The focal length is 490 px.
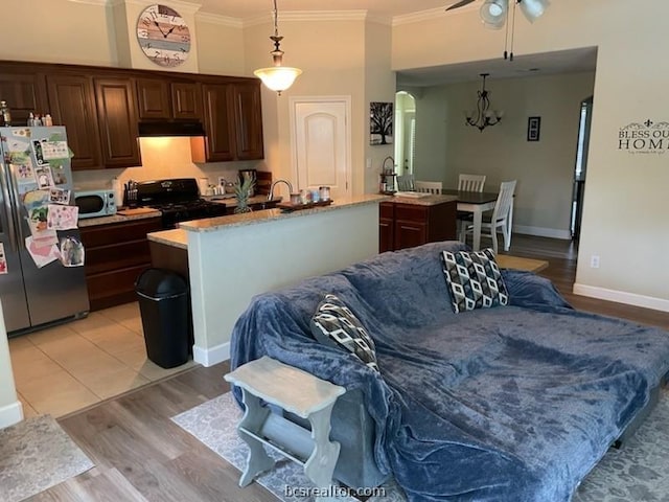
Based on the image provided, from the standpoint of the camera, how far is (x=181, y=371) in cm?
355

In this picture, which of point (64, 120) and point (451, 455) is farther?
point (64, 120)

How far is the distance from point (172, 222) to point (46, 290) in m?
1.37

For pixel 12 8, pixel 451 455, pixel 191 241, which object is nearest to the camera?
pixel 451 455

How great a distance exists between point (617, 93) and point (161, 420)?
4.70m

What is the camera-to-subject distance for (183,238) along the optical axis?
375 centimetres

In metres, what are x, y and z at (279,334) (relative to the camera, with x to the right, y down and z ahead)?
(-0.27, 0.41, 2.43)

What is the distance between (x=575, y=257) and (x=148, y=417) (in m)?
5.73

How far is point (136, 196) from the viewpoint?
17.4 ft

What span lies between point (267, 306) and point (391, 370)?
2.39 ft

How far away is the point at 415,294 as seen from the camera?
327 centimetres

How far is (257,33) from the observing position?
6.07 metres

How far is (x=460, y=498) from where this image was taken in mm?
1978

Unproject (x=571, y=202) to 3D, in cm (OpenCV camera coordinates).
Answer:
(368, -75, 760)

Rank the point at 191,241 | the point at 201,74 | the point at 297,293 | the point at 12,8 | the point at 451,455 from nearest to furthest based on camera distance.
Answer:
the point at 451,455
the point at 297,293
the point at 191,241
the point at 12,8
the point at 201,74

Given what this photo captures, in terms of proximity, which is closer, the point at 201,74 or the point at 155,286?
the point at 155,286

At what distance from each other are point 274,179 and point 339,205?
7.77 feet

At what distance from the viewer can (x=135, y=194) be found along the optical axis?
5297 millimetres

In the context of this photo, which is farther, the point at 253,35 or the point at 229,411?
the point at 253,35

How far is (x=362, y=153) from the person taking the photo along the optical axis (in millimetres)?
6082

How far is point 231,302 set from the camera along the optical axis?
3.65m

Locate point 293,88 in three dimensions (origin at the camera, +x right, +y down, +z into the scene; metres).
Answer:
(-0.50, -1.99, 5.98)

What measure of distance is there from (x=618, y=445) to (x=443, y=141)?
7.16 meters
